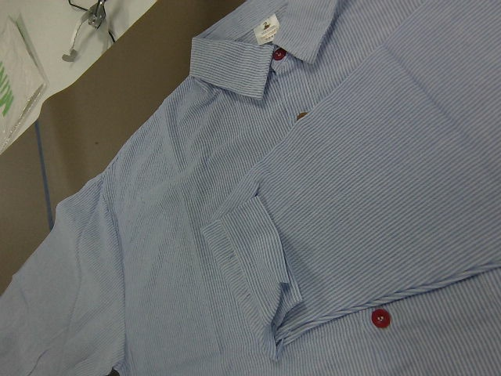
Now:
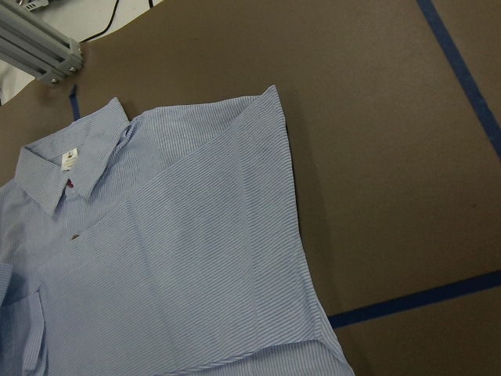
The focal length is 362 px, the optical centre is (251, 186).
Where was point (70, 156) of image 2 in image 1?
[266, 26]
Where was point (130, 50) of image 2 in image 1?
out of view
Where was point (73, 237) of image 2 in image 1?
[300, 116]
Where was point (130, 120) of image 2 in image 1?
out of view
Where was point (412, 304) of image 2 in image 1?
out of view
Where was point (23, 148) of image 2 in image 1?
[194, 38]
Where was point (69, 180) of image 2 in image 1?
[276, 51]
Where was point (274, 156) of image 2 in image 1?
out of view
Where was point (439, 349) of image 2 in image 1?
out of view
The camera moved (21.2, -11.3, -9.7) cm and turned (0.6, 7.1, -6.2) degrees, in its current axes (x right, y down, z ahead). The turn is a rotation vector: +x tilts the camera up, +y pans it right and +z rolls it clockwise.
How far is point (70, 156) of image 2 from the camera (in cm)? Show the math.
In image 1: (266, 26)
Lens distortion: small
With the camera's turn undone = (266, 26) rotated by (-0.6, -7.1, 6.2) degrees = (238, 31)
Parallax in x = 238 − 70 = 168 px
Pixels from centre = 238 − 251 = -13 px
Depth = (focal length × move right − pixels from centre × move ahead) ÷ parallax = (362 × 21.2 − (-13) × (-9.7)) ÷ 168 = (7674.4 − 126.1) ÷ 168 = 7548.3 ÷ 168 = 44.9 cm
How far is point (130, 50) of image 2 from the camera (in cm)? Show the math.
In image 1: out of view, so can't triangulate
Estimated depth ≈ 44.7 cm
